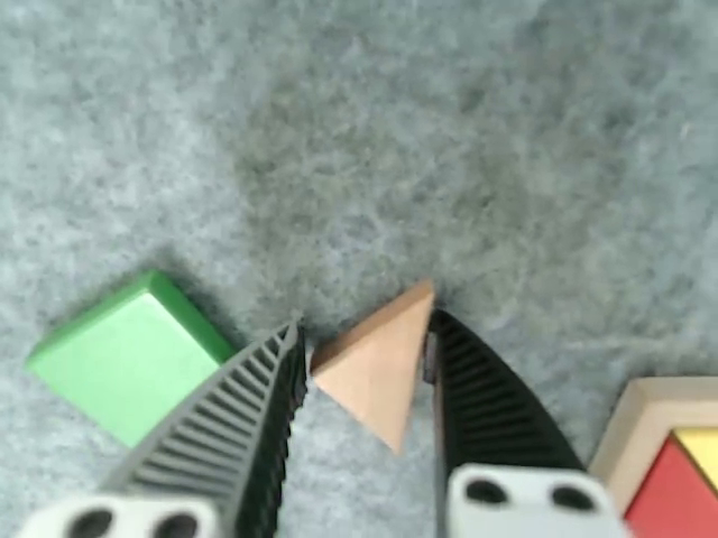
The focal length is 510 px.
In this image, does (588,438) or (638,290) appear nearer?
(638,290)

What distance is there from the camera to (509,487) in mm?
72

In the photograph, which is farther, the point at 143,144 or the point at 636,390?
the point at 636,390

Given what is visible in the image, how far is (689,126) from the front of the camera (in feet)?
0.321

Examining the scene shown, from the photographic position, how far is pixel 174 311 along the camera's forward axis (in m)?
0.105

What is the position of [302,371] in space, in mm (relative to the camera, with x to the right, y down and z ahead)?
(-13, 23, 116)

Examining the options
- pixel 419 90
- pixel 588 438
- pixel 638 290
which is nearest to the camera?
pixel 419 90

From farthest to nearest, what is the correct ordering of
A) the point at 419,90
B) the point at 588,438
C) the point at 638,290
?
the point at 588,438
the point at 638,290
the point at 419,90

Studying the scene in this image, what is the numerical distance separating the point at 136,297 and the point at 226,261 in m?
0.019

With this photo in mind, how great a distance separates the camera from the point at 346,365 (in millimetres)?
113

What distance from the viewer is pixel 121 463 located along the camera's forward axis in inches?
3.18

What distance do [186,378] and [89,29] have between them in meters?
0.070

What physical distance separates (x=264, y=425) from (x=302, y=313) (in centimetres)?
3.3

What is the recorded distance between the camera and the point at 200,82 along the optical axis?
3.55 inches

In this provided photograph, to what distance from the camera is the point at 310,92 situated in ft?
0.302

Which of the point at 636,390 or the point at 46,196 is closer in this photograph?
the point at 46,196

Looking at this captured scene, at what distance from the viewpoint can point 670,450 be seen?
5.29 inches

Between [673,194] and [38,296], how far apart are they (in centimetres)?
13.7

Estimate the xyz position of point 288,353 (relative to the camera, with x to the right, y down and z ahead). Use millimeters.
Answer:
(-15, 18, 109)

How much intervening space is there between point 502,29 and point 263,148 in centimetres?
4.8

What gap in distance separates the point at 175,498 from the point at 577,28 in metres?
0.099

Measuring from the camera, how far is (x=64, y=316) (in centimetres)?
11.4

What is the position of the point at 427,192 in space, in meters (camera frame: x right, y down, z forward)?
(0.014, -0.016, 0.103)
